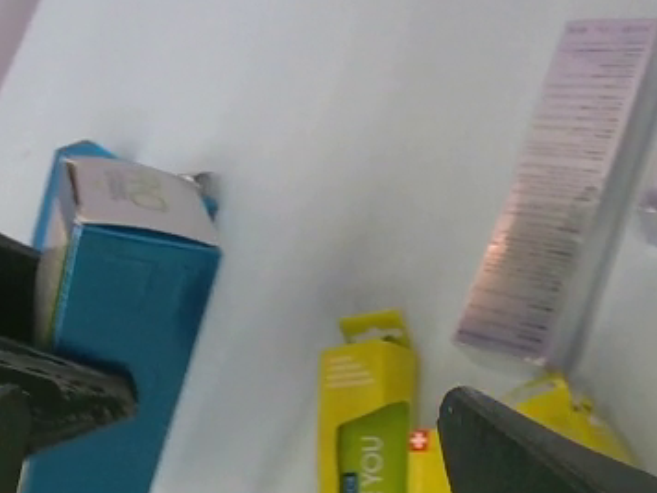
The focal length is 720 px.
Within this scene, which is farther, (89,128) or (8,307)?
(89,128)

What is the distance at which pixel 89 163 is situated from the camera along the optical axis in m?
0.205

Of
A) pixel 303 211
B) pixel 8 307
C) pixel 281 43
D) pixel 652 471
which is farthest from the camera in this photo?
pixel 281 43

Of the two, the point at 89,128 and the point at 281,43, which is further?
the point at 89,128

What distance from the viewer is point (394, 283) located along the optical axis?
1.335 ft

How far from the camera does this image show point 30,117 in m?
0.686

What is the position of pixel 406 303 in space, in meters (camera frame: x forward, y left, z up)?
(0.398, -0.041, -0.032)

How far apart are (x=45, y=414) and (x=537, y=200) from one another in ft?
0.790

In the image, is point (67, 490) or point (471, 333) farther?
point (471, 333)

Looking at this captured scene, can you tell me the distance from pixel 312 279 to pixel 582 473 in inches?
13.50

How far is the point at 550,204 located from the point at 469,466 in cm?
22.7

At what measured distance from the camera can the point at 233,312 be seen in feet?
1.500

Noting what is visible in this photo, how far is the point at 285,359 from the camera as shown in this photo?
0.423 m

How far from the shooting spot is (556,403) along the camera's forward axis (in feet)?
1.002

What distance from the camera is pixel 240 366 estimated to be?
43.7cm

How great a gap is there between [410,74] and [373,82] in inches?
0.99

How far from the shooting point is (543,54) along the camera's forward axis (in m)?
0.418

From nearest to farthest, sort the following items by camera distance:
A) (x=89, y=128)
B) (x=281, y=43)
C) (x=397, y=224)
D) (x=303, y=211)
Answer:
1. (x=397, y=224)
2. (x=303, y=211)
3. (x=281, y=43)
4. (x=89, y=128)

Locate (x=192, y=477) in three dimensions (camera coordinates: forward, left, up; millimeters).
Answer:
(423, 82, -140)

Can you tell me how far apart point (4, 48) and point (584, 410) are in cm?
73.2

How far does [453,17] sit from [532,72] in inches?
2.81

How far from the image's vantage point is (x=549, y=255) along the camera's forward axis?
33.1 cm

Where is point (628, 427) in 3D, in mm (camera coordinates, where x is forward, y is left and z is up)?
(320, -128, -78)
